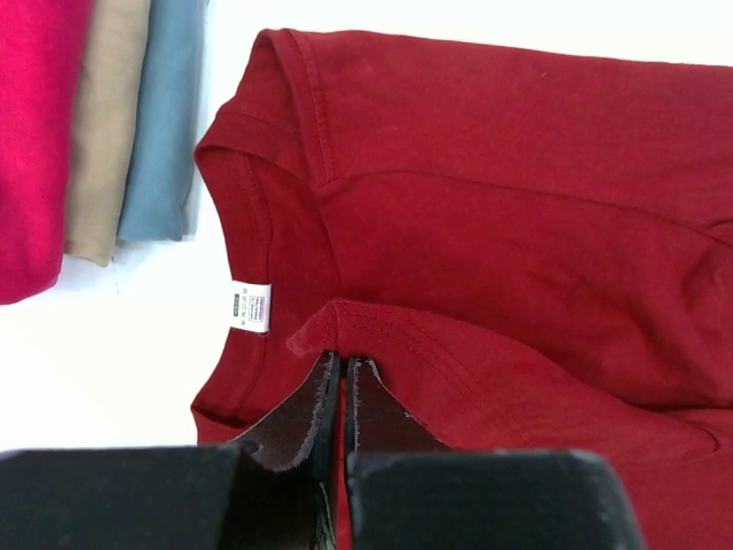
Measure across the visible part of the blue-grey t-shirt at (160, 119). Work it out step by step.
Actual span ~ 2.9 cm
Opposite edges: (137, 116), (196, 125)
Span in pixels = sqrt((196 - 137)**2 + (125 - 116)**2) = 60 px
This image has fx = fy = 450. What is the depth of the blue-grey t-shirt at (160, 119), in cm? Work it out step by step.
Depth = focal length * actual span / span in pixels = 450 * 2.9 / 60 = 21.8 cm
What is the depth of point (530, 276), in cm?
23.6
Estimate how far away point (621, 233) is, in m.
0.229
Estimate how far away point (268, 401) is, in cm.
25.4
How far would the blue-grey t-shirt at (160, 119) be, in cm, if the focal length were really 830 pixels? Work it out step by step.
Depth = focal length * actual span / span in pixels = 830 * 2.9 / 60 = 40.1 cm
